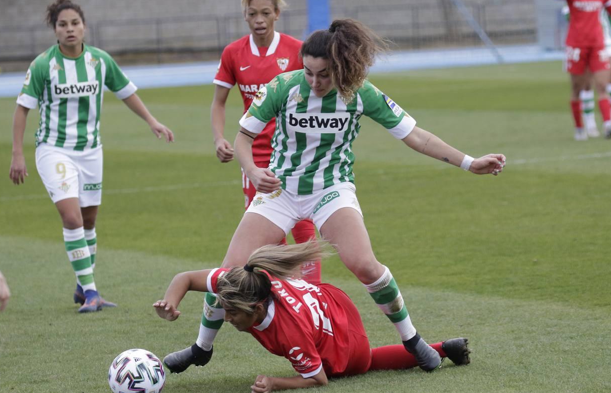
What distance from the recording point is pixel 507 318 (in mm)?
12074

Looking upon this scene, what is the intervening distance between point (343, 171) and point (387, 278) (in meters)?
0.75

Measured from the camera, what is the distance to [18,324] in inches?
514

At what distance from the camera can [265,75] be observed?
12.6 meters

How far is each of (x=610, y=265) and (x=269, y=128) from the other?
3.17 metres

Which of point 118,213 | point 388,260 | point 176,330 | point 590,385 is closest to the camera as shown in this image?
point 590,385

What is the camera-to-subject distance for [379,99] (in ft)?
33.9

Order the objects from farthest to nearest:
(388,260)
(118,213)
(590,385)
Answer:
(118,213) → (388,260) → (590,385)

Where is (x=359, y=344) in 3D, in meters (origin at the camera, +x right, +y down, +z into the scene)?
(0.27, 0.75, 9.99)

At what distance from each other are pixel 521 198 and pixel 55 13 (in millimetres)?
7845

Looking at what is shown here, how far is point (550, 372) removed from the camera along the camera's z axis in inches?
381

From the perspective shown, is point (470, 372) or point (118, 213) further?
point (118, 213)

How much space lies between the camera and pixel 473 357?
1047cm

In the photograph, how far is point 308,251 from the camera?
31.0ft

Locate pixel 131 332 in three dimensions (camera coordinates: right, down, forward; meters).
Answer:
(-1.09, 0.85, 12.35)

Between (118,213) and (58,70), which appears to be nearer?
(58,70)

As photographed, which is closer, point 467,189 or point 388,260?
point 388,260

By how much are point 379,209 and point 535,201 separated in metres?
1.60

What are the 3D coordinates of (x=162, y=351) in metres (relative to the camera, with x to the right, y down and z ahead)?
(-0.83, 0.89, 11.45)

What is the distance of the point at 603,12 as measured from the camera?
31.2 meters

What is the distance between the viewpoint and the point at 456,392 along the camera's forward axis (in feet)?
30.2

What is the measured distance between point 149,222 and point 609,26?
1555 centimetres

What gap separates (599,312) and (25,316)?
398 cm
